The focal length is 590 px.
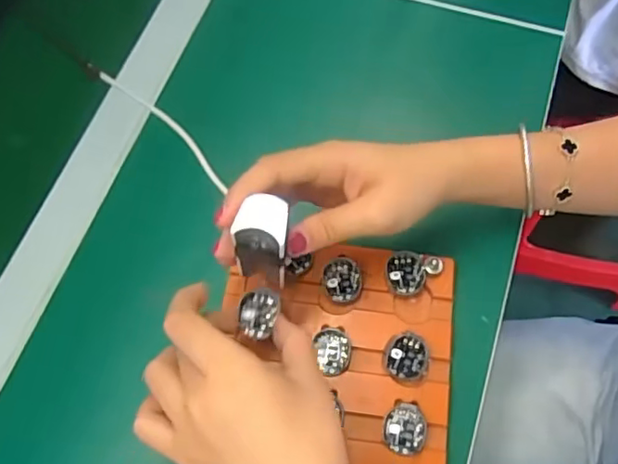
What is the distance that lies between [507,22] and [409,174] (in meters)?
0.247

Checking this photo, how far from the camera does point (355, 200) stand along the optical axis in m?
0.323

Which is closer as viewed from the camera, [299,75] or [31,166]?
[31,166]

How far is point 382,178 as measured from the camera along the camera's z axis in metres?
0.320

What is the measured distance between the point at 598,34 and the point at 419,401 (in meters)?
0.458

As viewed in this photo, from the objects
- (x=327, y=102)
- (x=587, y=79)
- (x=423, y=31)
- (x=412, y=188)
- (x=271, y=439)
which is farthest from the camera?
(x=587, y=79)

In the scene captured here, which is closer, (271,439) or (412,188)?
(271,439)

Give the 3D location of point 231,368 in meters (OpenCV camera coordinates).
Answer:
(-0.036, 0.064, 0.275)

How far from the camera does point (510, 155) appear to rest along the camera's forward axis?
1.141 ft

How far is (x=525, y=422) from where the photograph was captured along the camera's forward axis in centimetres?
46.6

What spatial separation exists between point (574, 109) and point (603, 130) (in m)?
0.381

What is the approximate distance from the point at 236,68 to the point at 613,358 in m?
0.413

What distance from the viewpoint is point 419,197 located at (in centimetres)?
32.4

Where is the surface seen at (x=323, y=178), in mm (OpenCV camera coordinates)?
(8, -29, 318)

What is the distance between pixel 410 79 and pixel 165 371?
0.362 metres

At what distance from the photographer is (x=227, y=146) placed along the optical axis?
578mm

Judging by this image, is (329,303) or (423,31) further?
(423,31)

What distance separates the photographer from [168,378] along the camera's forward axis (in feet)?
0.969

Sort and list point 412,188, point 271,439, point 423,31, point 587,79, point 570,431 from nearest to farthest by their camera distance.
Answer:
1. point 271,439
2. point 412,188
3. point 570,431
4. point 423,31
5. point 587,79

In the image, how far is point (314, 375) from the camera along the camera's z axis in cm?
29.9

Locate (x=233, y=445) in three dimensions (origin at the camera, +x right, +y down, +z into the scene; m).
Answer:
(-0.034, 0.096, 0.265)

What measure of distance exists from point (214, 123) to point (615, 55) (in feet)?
1.395

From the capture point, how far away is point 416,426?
0.352 meters
